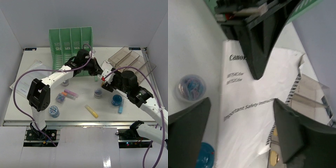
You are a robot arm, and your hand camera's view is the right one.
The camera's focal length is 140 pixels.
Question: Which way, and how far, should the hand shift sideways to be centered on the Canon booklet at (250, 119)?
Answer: right: 1.2 centimetres

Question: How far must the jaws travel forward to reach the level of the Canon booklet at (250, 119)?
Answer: 1.6 centimetres

